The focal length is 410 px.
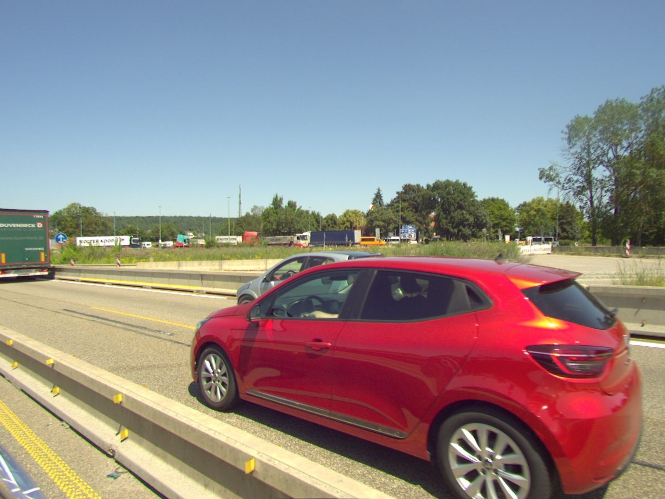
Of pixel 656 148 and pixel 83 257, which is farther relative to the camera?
pixel 83 257

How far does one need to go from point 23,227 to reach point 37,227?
65cm

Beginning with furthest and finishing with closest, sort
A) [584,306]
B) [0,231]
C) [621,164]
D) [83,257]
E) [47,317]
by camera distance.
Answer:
[83,257] > [621,164] > [0,231] > [47,317] > [584,306]

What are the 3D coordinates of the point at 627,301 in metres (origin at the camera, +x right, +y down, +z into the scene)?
(1.42, 0.24, 2.01)

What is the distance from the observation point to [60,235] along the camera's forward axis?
28008 mm

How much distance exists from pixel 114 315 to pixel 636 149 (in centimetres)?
5574

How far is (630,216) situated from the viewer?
162 feet

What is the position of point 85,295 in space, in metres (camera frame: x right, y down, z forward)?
(-9.43, 1.70, 15.66)

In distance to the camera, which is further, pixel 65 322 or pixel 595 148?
pixel 595 148

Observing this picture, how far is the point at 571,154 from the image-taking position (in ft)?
174

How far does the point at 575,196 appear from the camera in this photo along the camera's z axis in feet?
175

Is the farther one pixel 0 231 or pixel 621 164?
pixel 621 164

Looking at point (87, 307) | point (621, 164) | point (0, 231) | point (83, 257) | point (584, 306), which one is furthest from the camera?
point (83, 257)

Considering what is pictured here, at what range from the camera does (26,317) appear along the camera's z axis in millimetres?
10023

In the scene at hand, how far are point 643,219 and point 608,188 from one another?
5.33 meters

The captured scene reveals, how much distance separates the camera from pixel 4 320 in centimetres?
963

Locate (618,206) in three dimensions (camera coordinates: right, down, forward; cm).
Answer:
(3402, -504, 4984)

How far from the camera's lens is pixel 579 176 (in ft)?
185

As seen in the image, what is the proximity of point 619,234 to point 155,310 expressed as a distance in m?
56.2

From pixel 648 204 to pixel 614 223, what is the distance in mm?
6215

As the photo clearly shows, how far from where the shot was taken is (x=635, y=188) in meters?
53.0

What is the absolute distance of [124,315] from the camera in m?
10.1

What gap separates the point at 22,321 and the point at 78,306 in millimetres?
2944
